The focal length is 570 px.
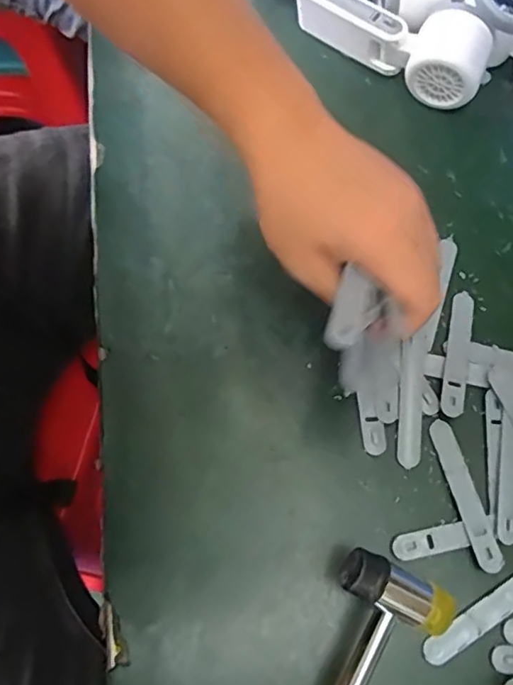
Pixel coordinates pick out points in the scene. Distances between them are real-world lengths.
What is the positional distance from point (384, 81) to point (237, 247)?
0.20 m

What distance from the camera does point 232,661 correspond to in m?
0.33

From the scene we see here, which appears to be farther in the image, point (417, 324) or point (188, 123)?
point (188, 123)

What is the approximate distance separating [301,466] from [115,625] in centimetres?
14.3

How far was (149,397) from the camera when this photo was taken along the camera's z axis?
381mm

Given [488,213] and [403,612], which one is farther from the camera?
[488,213]

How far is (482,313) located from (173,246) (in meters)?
0.23

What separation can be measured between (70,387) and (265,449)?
10.91 inches

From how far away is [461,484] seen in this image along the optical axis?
35.2 centimetres

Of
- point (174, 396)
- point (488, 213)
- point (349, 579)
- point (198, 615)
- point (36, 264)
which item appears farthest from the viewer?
point (36, 264)

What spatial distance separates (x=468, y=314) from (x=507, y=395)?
6.5 cm

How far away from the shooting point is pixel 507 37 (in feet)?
1.48

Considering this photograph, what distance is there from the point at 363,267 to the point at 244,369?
0.398 feet

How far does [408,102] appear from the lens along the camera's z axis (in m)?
0.48

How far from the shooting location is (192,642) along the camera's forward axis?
330mm

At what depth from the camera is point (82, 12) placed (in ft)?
1.19

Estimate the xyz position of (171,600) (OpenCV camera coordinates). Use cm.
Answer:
(-5.0, 15.3, 33.8)

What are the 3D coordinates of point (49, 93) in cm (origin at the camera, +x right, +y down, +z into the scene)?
(-31.2, -37.7, 89.3)

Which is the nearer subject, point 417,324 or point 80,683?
point 417,324

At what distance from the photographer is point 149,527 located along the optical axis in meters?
0.35

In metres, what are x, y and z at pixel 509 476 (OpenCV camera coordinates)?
(0.163, 0.086, 0.353)

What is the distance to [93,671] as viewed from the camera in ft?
1.37

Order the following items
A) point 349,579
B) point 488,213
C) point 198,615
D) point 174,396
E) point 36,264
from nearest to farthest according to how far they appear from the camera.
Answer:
point 349,579
point 198,615
point 174,396
point 488,213
point 36,264
